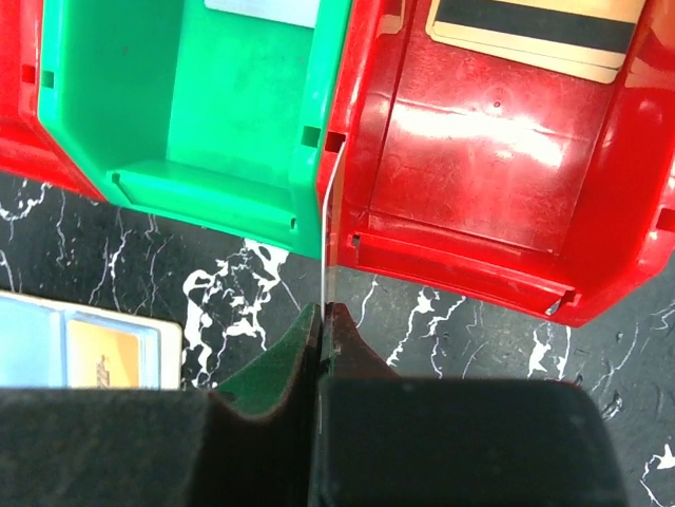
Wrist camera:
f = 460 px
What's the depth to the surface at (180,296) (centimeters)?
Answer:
It's 28 centimeters away.
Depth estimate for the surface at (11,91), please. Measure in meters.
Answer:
It's roughly 0.28 meters from the lens.
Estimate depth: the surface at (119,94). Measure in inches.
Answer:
Approximately 9 inches.
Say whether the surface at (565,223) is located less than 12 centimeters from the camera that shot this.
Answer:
No.
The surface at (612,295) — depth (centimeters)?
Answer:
Looks like 18 centimeters.
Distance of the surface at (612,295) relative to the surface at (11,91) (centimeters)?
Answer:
About 34 centimeters apart.
